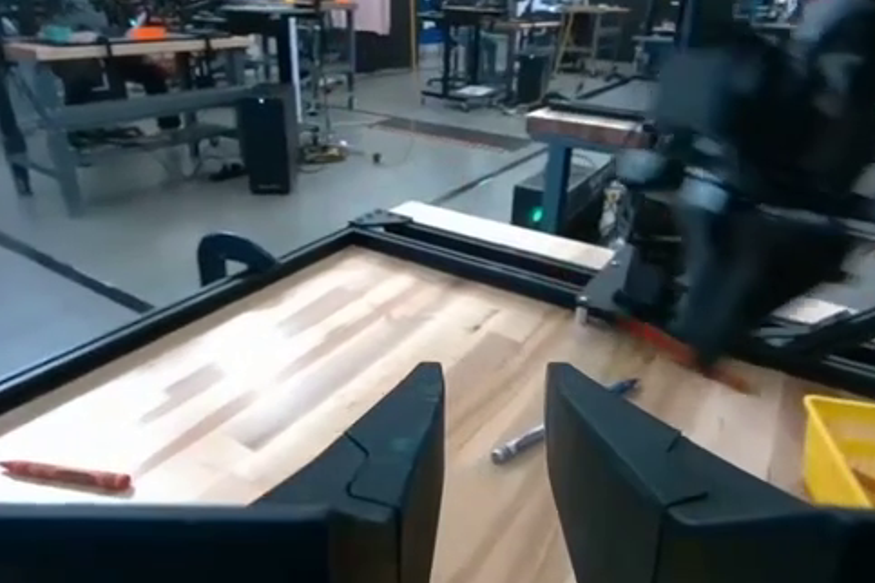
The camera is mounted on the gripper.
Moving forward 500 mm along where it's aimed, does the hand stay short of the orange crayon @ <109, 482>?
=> No.
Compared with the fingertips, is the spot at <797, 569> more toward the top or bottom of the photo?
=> Bottom.
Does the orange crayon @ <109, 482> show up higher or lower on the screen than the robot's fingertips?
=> Lower.
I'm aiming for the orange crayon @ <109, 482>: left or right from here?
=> Left.
